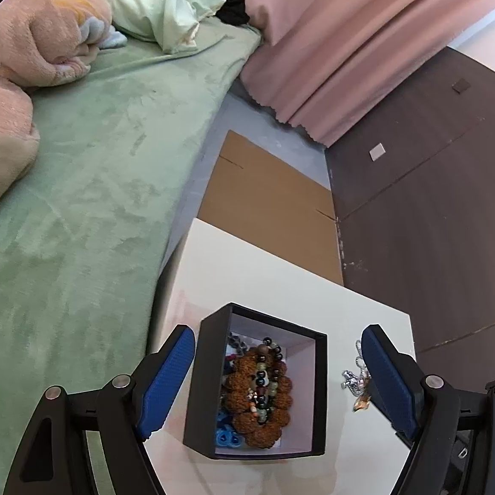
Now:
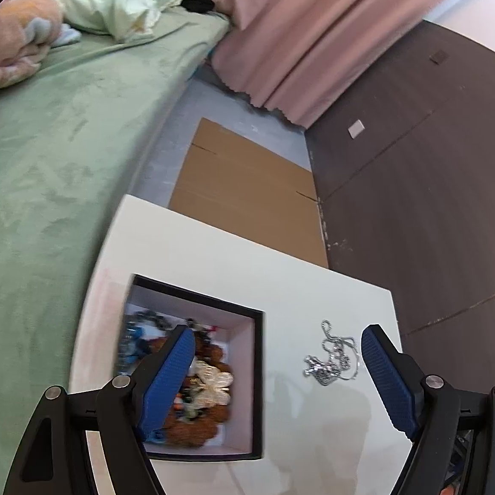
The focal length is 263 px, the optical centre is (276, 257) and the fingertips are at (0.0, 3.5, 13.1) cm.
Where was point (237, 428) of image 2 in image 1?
[299, 431]
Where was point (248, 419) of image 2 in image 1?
[311, 423]
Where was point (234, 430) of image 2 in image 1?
[295, 433]
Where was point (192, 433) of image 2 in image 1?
[267, 436]
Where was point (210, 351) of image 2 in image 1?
[279, 365]
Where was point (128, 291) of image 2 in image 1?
[226, 318]
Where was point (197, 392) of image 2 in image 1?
[267, 400]
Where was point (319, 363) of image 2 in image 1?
[353, 377]
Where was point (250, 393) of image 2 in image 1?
[313, 402]
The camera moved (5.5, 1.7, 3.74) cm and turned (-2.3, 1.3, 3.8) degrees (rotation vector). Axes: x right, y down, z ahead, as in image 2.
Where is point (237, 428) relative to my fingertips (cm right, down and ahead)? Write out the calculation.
Match in image 1: (299, 431)
Lens distortion: too large to triangulate
Estimated depth: about 17.1 cm
Right of the camera: about -3.0 cm
Down from the camera: about 13.3 cm
From the fingertips = (right, down, depth) - fingertips = (-3.0, 13.3, 17.1) - (0.0, 3.5, 13.1) = (-3.0, 9.8, 4.0) cm
Between the fingers? no
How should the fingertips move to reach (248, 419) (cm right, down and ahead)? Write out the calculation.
Match in image 1: (311, 423)
Lens distortion: too large to triangulate
Estimated depth: about 16.3 cm
Right of the camera: about -2.0 cm
Down from the camera: about 11.7 cm
From the fingertips = (right, down, depth) - fingertips = (-2.0, 11.7, 16.3) - (0.0, 3.5, 13.1) = (-2.0, 8.2, 3.2) cm
Between the fingers? no
